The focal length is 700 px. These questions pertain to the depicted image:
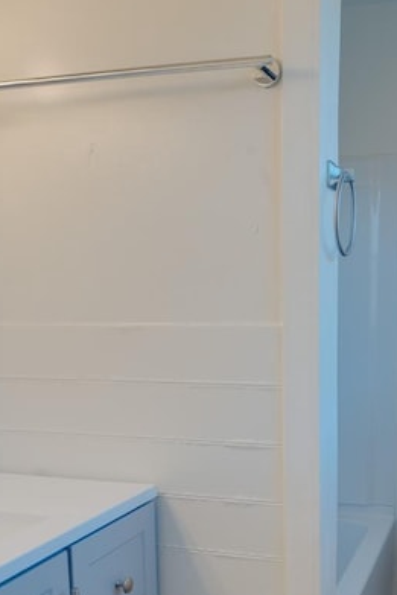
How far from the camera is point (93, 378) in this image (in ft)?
5.15

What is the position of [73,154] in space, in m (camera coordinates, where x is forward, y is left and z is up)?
(1.60, 0.25, 0.28)

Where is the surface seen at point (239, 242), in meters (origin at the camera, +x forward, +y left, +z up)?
(1.44, -0.09, 0.10)

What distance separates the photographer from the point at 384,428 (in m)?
2.84

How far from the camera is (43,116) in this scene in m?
1.64

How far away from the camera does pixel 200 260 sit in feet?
4.84

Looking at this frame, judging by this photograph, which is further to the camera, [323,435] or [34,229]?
[34,229]

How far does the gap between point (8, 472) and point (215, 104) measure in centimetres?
93

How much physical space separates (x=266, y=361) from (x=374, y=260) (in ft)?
5.29

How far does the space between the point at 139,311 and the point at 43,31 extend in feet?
1.98

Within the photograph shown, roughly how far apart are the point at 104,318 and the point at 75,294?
0.28 ft

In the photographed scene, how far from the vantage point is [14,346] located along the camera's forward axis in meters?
1.67

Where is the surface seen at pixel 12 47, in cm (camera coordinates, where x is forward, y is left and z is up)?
(166, 37, 50)

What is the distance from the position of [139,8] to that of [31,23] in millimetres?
248

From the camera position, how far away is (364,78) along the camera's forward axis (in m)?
2.95

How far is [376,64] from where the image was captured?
293 centimetres

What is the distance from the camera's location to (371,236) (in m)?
2.89

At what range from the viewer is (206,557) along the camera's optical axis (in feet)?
4.73

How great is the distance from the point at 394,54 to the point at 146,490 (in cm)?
218

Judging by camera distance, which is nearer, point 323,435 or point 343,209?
point 323,435
